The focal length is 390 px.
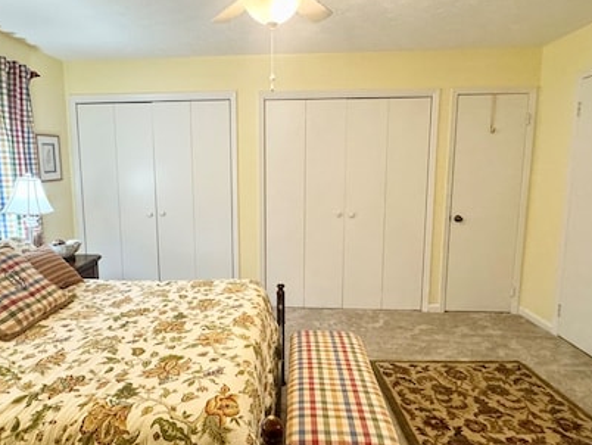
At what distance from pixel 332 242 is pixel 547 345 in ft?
6.13

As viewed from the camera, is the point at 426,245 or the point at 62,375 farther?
the point at 426,245

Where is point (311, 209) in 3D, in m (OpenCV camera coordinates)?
(0.13, -0.12, 3.77)

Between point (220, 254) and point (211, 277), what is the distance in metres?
0.26

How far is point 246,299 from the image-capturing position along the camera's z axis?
2101 millimetres

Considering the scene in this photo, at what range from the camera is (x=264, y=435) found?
3.63 ft

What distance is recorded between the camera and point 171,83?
11.7ft

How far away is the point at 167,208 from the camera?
3738mm

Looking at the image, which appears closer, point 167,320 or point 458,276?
point 167,320

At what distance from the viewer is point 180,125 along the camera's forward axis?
11.8 ft

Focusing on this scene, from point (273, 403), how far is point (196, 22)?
2.48 metres

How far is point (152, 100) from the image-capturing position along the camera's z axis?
11.7 feet

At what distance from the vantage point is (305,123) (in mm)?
3649

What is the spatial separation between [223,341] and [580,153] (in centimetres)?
304

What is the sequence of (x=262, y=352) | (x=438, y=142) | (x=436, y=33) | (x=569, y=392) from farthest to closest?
(x=438, y=142) → (x=436, y=33) → (x=569, y=392) → (x=262, y=352)

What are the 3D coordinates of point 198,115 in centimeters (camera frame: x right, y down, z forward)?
(-95, -102, 361)

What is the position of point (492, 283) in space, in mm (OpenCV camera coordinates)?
(1823, 572, 3840)

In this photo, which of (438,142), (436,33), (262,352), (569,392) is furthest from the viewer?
(438,142)

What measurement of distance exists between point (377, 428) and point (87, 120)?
361cm

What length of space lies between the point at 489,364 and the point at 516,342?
548mm

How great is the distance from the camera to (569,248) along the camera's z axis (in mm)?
3247

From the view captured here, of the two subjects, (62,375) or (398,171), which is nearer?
(62,375)

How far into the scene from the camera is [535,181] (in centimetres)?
366
